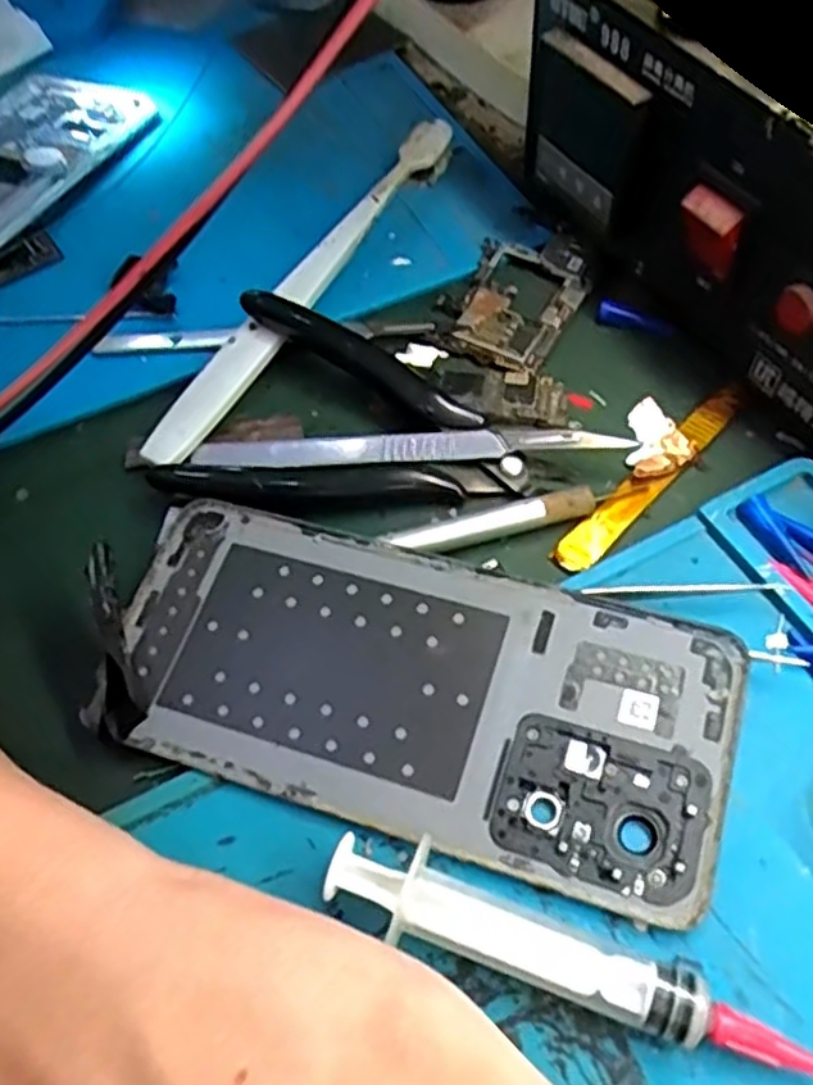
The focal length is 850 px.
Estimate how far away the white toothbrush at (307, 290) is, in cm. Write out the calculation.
Opposite edges: (448, 122), (150, 465)
Actual size parallel to the image plane ≈ 15.6 cm
Size in the image = √((448 - 150)² + (465 - 122)²) = 454 px
Distance = focal length · actual size / size in the image = 850 · 15.6 / 454 = 29.2 cm
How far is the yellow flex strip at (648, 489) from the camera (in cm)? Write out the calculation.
Opposite edges: (560, 569), (740, 393)
Actual size parallel to the image plane ≈ 7.5 cm
Size in the image = √((740 - 560)² + (569 - 393)²) = 252 px
Distance = focal length · actual size / size in the image = 850 · 7.5 / 252 = 25.3 cm
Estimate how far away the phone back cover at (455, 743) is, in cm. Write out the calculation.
Opposite edges: (96, 614), (731, 781)
Actual size parallel to the image plane ≈ 16.4 cm
Size in the image = √((731 - 96)² + (781 - 614)²) = 657 px
Distance = focal length · actual size / size in the image = 850 · 16.4 / 657 = 21.2 cm
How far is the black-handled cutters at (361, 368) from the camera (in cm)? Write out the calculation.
Opposite edges: (150, 484), (504, 484)
Actual size parallel to the image plane ≈ 10.8 cm
Size in the image = 504 - 150 = 354 px
Distance = focal length · actual size / size in the image = 850 · 10.8 / 354 = 25.9 cm
